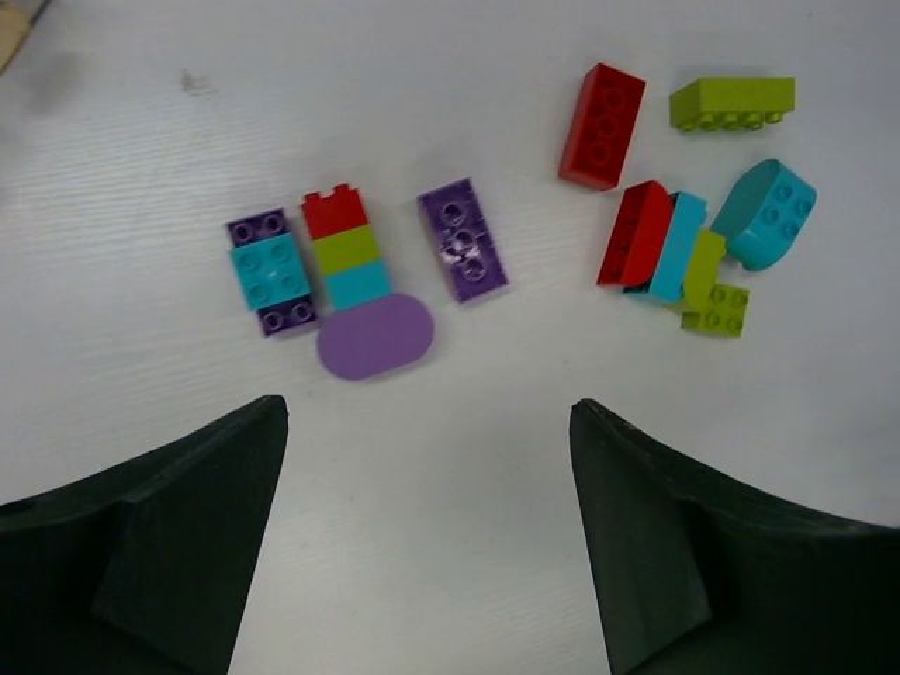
For the purple brick at (467, 252) to get to the lime green brick at (729, 104), it must be dragged across the image to the right.
Vertical direction in the photo, the purple brick at (467, 252) to the lime green brick at (729, 104): up.
